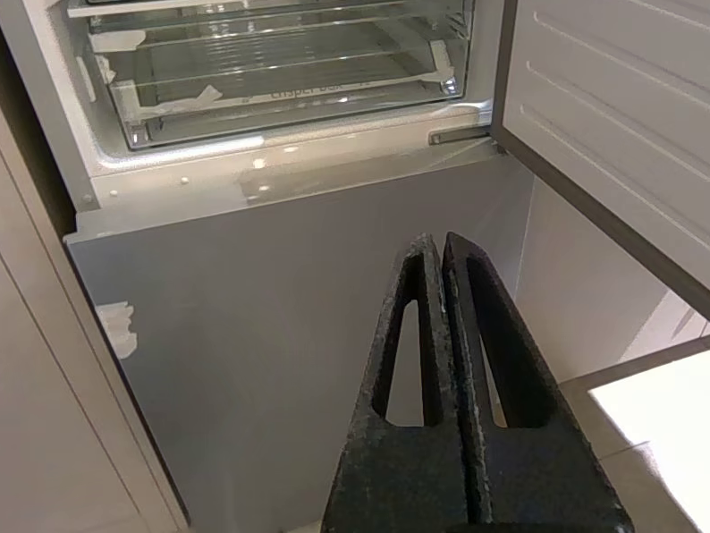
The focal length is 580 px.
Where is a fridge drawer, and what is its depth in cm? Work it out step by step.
Pixel: (228, 68)
Edge pixels: (106, 83), (467, 46)
Size in pixels = sqrt((467 - 106)^2 + (83 - 46)^2) = 363 px
Actual size ≈ 43.8 cm
Distance = focal length * actual size / size in pixels = 580 * 43.8 / 363 = 70.0 cm
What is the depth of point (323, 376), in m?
0.900
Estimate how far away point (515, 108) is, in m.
0.711
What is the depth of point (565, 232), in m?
1.008
